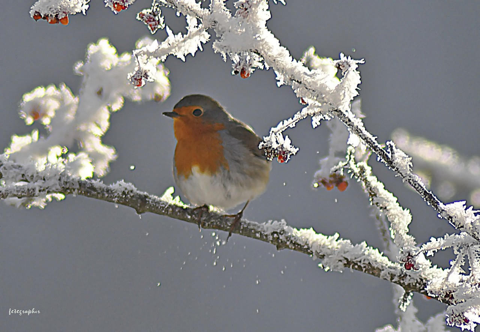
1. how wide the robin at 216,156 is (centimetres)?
6cm
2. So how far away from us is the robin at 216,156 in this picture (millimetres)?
523mm
